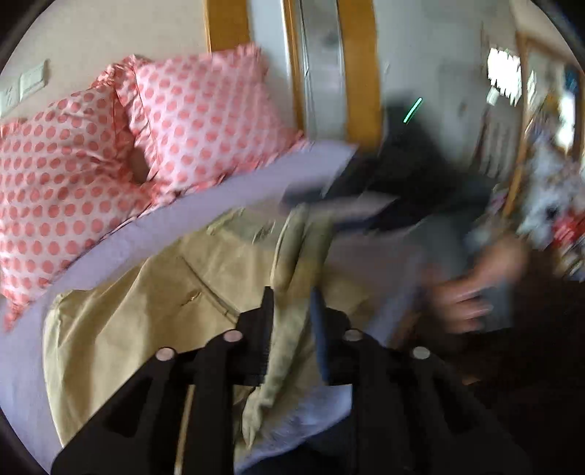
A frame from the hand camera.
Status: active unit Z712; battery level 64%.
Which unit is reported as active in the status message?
Unit Z712

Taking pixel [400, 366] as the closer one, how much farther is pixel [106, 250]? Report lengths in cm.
Roughly 23.6 centimeters

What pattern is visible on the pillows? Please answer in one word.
Dots

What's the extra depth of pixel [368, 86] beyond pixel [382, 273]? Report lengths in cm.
Roughly 116.6 centimeters

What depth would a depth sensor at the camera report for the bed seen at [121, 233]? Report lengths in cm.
Roughly 33.9 centimeters

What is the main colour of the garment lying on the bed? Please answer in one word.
Beige

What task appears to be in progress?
Folding or handling a garment

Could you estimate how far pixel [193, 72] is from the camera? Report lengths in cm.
Roughly 39.2 centimeters

